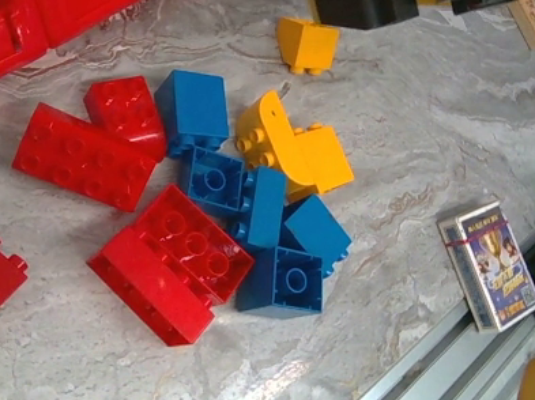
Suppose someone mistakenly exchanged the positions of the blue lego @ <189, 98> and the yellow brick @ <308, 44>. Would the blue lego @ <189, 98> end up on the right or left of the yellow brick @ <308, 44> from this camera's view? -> Right.
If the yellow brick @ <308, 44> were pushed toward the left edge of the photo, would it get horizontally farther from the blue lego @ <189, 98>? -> No.
